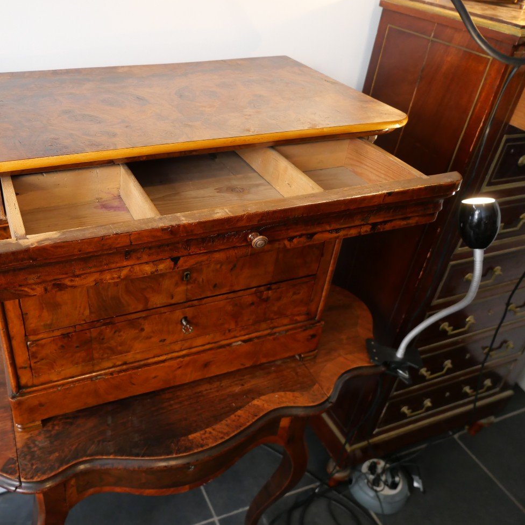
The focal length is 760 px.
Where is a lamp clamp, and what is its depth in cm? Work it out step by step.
Location: (393, 361)
Edges: (366, 347), (419, 368)
Size in pixels = sqrt((419 - 366)^2 + (368 - 347)^2) = 57 px
True size: about 8.2 cm
Distance from the camera = focal length * true size / size in pixels = 760 * 8.2 / 57 = 109.3 cm
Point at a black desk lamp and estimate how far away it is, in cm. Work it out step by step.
Location: (476, 240)
Edges: (391, 373), (497, 202)
Size in pixels = sqrt((497 - 391)^2 + (373 - 202)^2) = 201 px
True size: about 25.5 cm
Distance from the camera = focal length * true size / size in pixels = 760 * 25.5 / 201 = 96.4 cm
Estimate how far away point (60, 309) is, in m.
0.88
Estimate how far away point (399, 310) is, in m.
1.25
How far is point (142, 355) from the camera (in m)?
0.97
